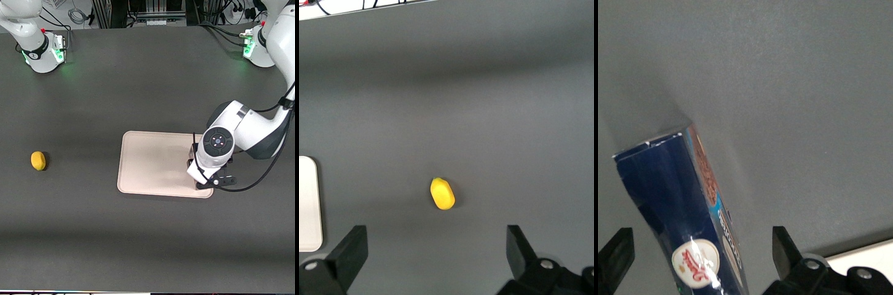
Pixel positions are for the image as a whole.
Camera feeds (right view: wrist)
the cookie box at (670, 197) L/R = left
